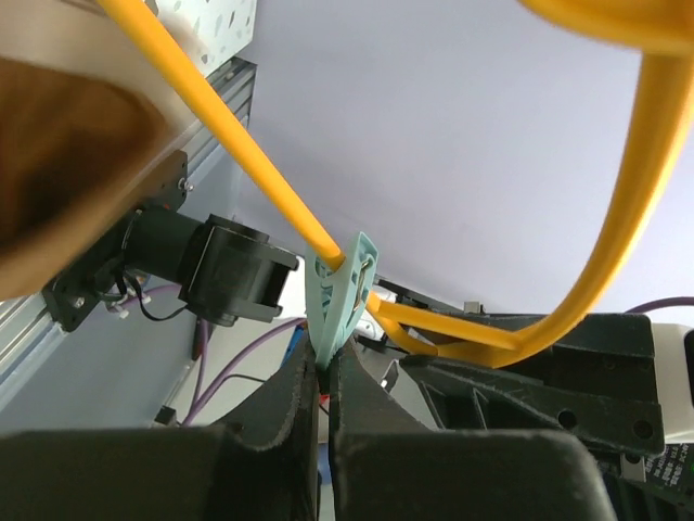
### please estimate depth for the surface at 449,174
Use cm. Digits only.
60.9

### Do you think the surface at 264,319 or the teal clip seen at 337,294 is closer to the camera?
teal clip seen at 337,294

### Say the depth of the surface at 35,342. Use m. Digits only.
0.318

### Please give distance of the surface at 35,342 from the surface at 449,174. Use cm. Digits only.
51.5

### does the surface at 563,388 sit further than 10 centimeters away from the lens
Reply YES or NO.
YES.

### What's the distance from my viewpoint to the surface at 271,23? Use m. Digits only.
0.526

